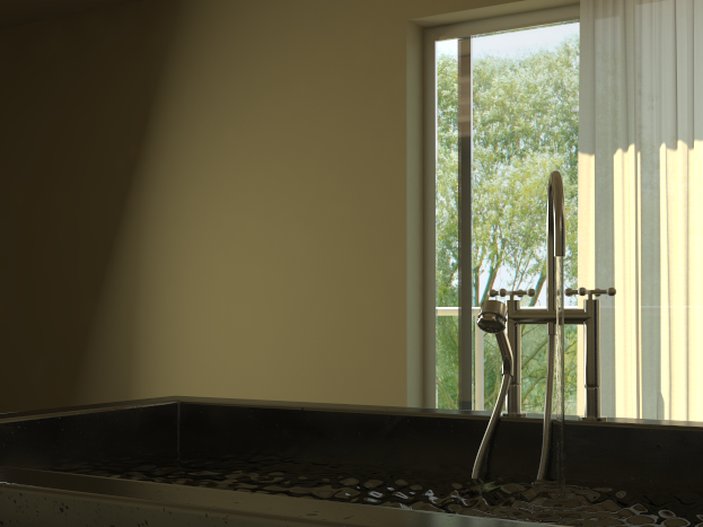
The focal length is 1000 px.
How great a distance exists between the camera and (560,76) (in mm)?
4405

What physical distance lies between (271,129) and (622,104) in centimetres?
182

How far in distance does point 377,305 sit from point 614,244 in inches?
46.8

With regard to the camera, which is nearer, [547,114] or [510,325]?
[510,325]

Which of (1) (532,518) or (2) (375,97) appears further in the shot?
(2) (375,97)

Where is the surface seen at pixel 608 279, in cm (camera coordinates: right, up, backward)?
(105, -6, -403)

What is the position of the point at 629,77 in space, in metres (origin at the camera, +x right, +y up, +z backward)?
(1.13, 0.76, -4.03)

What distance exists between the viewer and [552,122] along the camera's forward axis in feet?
14.5

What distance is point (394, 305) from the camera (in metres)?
4.62

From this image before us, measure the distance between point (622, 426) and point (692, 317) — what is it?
221cm

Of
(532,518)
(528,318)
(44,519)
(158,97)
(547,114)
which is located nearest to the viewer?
(44,519)

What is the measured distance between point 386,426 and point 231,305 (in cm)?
317

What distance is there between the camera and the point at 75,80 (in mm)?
5839

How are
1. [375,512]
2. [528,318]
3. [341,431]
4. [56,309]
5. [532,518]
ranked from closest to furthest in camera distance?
1. [375,512]
2. [532,518]
3. [528,318]
4. [341,431]
5. [56,309]

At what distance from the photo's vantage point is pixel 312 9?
16.2 ft

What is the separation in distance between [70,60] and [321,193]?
1936 millimetres

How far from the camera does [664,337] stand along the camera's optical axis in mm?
3905

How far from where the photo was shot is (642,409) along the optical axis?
3.93m

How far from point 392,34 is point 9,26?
266 cm

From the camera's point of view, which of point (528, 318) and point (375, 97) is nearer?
point (528, 318)

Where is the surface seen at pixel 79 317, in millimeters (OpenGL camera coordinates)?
(-1519, -305, -5740)

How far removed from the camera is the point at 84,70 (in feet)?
19.0

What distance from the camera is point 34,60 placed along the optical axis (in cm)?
603
